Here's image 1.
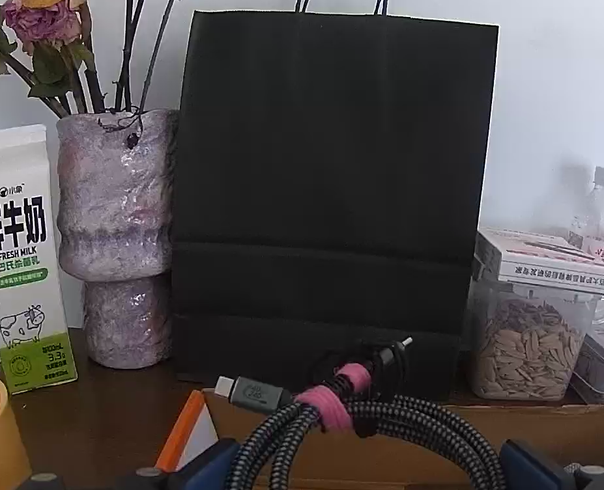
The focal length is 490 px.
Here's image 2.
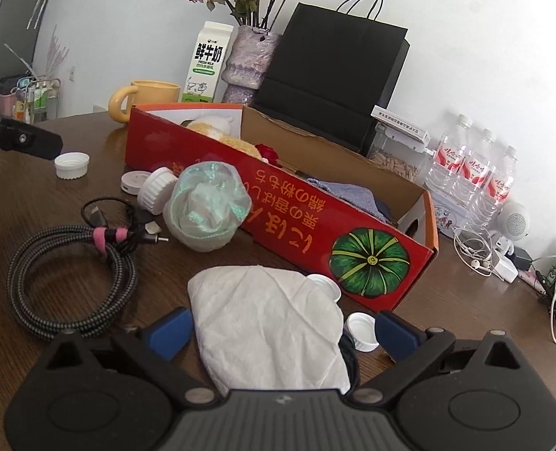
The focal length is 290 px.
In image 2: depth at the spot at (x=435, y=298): 11 in
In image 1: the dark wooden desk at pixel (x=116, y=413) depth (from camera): 15 in
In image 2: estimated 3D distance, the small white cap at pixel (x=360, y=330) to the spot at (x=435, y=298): 6 in
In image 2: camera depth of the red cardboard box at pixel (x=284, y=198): 9 in
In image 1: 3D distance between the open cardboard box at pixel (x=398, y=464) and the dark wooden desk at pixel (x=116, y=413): 9 in
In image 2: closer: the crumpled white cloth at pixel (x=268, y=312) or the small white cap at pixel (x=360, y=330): the crumpled white cloth
